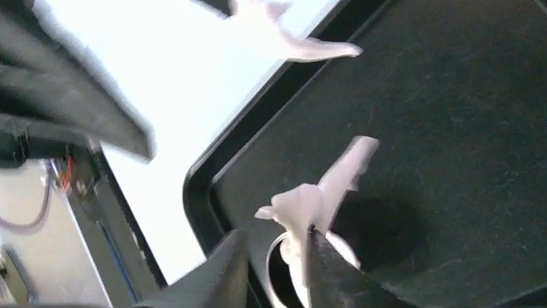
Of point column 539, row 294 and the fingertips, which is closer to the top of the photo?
the fingertips
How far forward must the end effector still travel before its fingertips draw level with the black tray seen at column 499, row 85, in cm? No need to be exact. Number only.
12
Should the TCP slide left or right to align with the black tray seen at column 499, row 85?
right
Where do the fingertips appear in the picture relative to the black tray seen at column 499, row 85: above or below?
below
